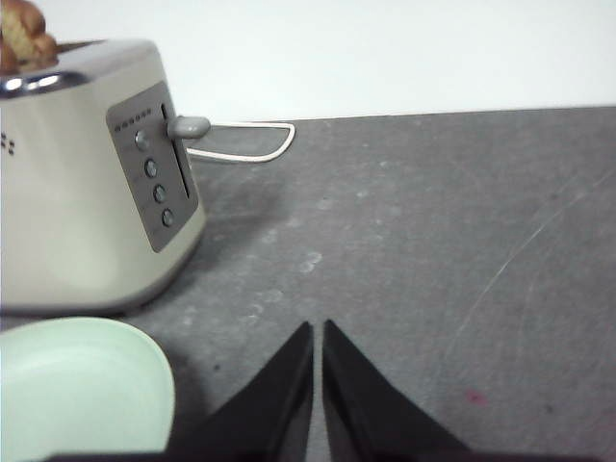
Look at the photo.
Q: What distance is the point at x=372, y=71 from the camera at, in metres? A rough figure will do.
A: approx. 0.68 metres
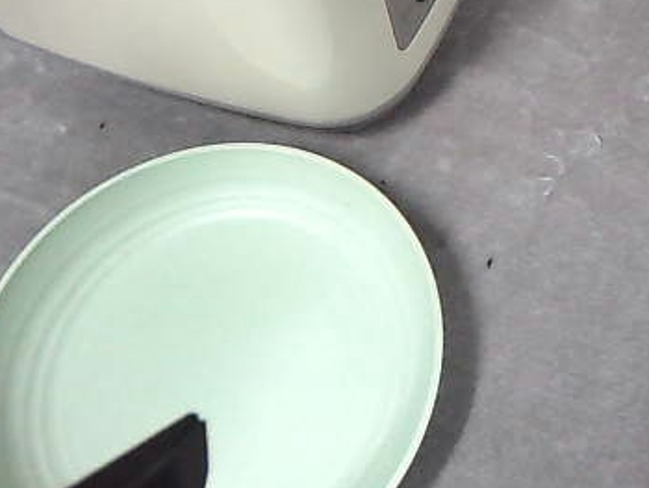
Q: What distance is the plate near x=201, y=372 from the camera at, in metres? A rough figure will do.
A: approx. 0.37 metres
